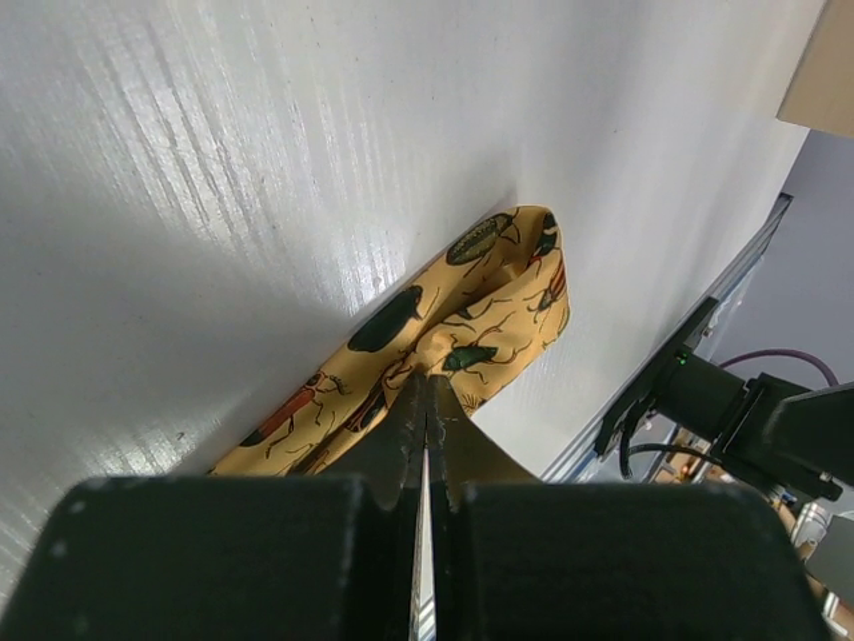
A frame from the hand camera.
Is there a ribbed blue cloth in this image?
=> no
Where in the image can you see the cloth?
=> 502,287
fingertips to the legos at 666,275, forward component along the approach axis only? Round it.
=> legos not found
